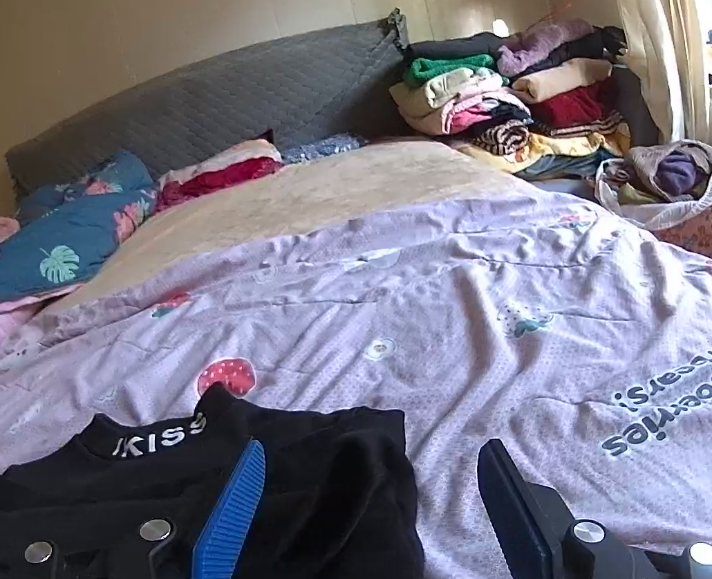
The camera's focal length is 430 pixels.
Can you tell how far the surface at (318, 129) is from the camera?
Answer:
72.8 in
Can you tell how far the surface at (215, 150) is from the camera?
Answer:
71.6 in
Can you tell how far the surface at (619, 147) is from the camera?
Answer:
56.0 in
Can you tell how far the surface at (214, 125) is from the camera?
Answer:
70.6 in
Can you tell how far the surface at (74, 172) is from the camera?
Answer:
68.2 in
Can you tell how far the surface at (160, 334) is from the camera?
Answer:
19.7 in
